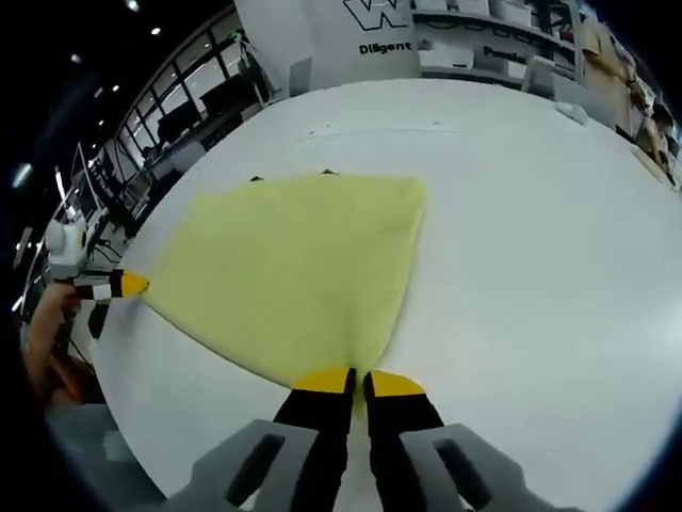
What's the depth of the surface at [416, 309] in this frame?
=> Seen from the camera, the surface at [416, 309] lies at a depth of 148 millimeters.
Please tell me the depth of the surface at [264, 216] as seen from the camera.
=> The range from the camera to the surface at [264, 216] is 215 millimeters.
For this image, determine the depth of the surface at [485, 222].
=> In camera coordinates, the surface at [485, 222] has a depth of 181 millimeters.
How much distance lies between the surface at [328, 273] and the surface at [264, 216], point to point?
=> Straight-line distance, the surface at [328, 273] to the surface at [264, 216]: 108 millimeters.
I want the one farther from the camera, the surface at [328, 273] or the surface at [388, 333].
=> Between the surface at [328, 273] and the surface at [388, 333], the greater distance from the camera belongs to the surface at [328, 273].
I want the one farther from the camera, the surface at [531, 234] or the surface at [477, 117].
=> Of the surface at [531, 234] and the surface at [477, 117], the more remote from the camera is the surface at [477, 117].
